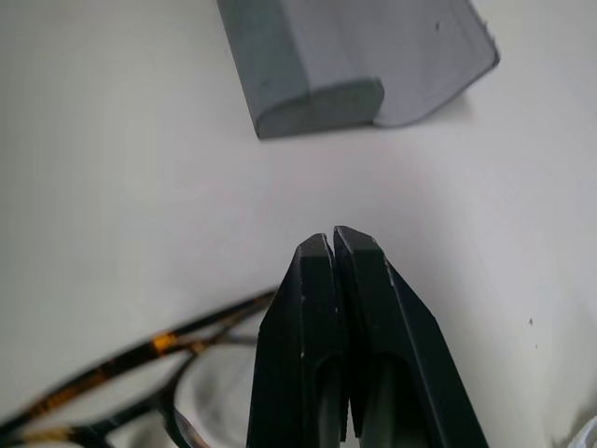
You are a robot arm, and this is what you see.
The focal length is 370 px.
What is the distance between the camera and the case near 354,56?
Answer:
I'd say 7.7 inches.
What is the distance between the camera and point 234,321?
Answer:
I'd say 5.1 inches.
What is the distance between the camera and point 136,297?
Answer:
I'd say 4.9 inches.
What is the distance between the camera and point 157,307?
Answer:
I'd say 5.0 inches.
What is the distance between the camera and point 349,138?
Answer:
I'd say 7.1 inches.
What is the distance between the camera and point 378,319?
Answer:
I'd say 2.5 inches.
